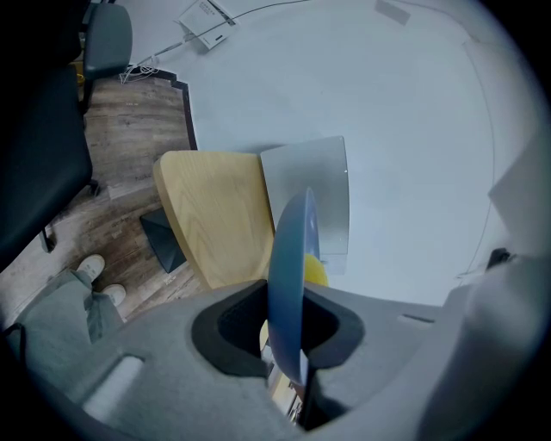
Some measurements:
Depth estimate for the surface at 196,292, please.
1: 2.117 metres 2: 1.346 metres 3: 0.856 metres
3
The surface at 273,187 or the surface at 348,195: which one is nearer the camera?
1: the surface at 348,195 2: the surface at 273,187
1
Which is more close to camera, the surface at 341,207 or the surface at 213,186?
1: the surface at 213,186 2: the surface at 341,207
1
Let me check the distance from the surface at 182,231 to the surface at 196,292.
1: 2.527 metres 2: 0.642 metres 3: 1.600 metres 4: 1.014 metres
4
